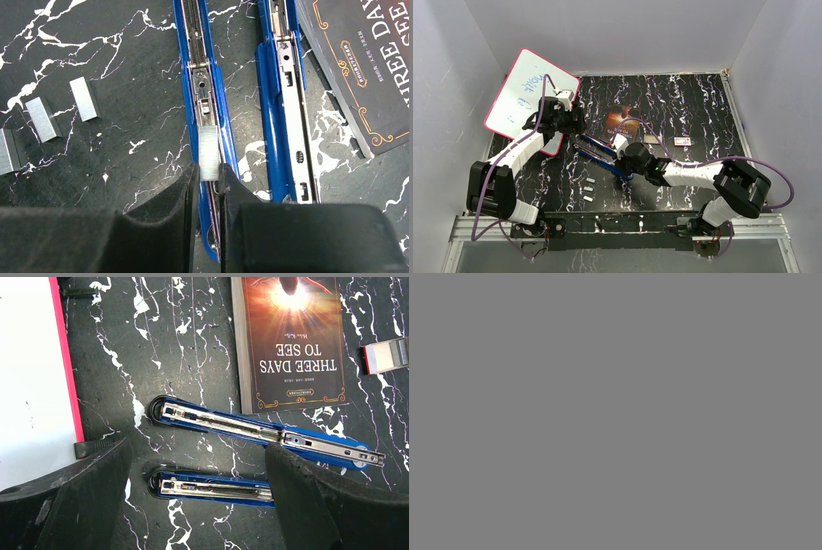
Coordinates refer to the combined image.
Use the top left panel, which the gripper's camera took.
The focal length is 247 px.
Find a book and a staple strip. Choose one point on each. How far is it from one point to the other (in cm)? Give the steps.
Book: at (390, 68), depth ≈ 19.0 cm
Staple strip: at (210, 152), depth ≈ 15.3 cm
Difference across the image ≈ 15.3 cm
Depth difference = 19.0 − 15.3 = 3.7 cm
Straight-line distance = √(difference across the image² + depth difference²) = √(15.3² + 3.7²) = 15.7 cm
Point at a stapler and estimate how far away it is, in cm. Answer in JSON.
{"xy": [204, 85], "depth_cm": 17.3}
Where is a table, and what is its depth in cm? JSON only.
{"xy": [122, 45], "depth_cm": 20.2}
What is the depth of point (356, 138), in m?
0.195
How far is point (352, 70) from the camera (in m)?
0.190
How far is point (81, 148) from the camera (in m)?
0.196
